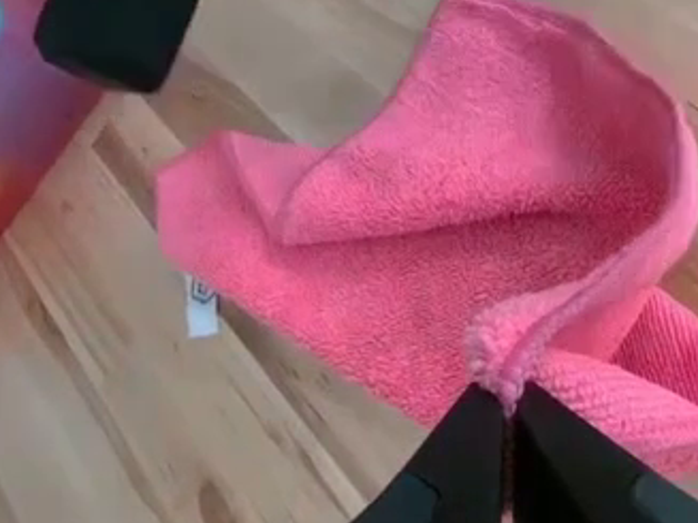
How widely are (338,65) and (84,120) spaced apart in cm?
18.9

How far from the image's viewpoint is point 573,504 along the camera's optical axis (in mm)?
64

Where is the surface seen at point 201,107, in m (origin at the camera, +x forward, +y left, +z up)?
(0.390, 0.077, 0.082)

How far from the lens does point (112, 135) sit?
1.409 feet

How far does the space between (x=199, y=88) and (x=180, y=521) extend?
22.6cm

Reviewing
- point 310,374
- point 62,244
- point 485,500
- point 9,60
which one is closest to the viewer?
point 485,500

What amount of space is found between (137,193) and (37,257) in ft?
0.30

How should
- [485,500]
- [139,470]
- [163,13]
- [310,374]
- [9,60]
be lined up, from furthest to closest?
[9,60] → [139,470] → [310,374] → [163,13] → [485,500]

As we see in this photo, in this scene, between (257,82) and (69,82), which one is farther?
(69,82)

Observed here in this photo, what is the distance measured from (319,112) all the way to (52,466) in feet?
0.82

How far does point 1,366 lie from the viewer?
45.1 centimetres

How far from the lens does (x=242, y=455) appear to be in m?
0.33

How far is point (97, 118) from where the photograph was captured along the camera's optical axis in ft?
1.45

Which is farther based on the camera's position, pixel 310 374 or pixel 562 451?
pixel 310 374

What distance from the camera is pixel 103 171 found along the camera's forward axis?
0.43 m

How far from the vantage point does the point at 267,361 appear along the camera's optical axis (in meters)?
0.33

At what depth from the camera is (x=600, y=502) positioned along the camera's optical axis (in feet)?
0.21

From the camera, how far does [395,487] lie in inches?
2.76

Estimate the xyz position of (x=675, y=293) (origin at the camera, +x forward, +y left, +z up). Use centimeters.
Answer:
(23.0, -11.5, -1.1)

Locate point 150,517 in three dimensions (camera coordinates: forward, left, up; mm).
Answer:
(357, 98, -129)

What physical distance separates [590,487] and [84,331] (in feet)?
1.27

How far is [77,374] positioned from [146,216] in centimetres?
9.7
